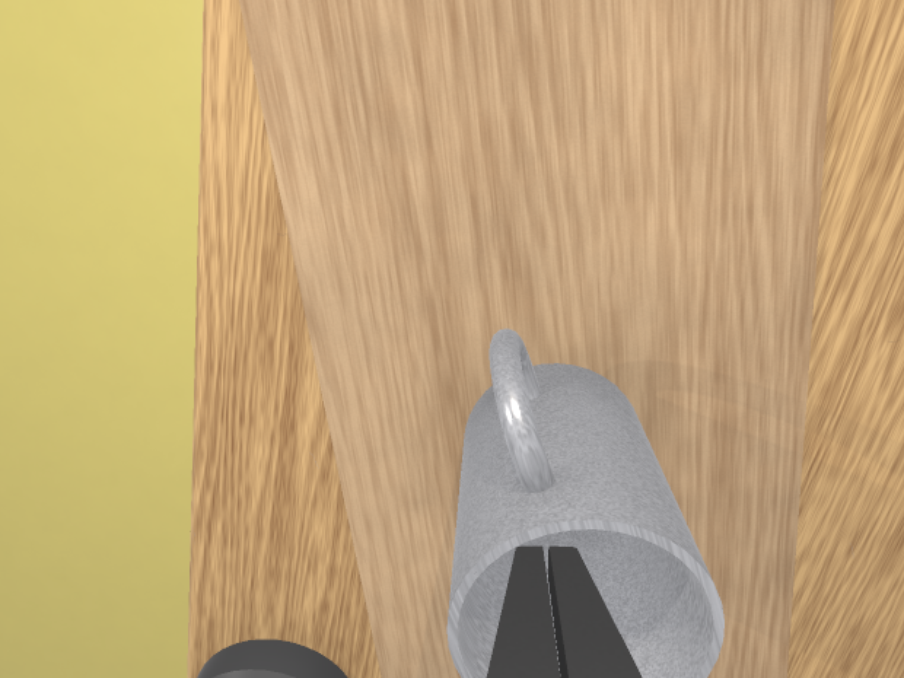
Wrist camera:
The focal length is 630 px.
For the TCP to aim directly at point (274, 0), the required in-plane correction is 8.7cm to the left and 11.0cm up.
The mug at (573, 496) sits 17.9cm from the camera.
The left/right displacement of the mug at (573, 496) relative to the tool tip is 1.5cm to the right.
In the pointing direction, the distance still to close between the jaws and point (274, 0) is 16.1cm.
For pointing at point (773, 63), the required shift in the wrist image is up.
Depth-wise, along the approach, point (773, 63) lies in front of the fingers by 15.9cm.
